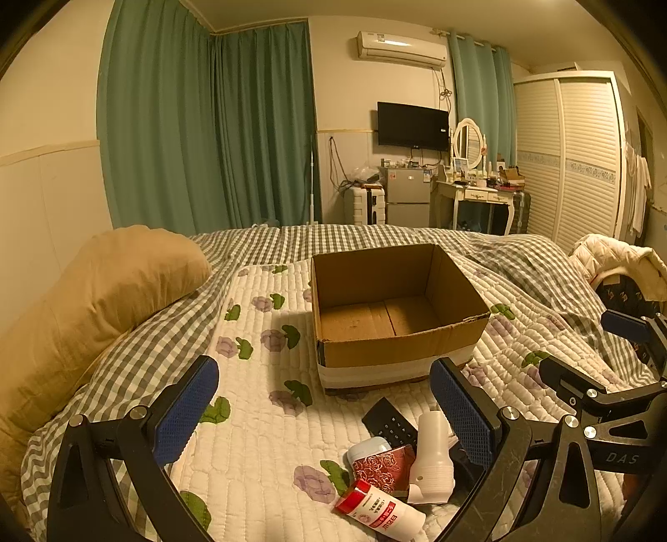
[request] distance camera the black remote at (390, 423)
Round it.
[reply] Roughly 26cm
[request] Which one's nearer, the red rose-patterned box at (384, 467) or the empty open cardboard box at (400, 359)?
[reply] The red rose-patterned box
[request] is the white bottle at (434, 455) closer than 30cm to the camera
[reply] Yes
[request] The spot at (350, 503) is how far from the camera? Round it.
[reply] Roughly 15cm
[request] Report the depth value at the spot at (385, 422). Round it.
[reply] Roughly 26cm
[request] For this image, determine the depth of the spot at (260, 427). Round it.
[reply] Roughly 23cm
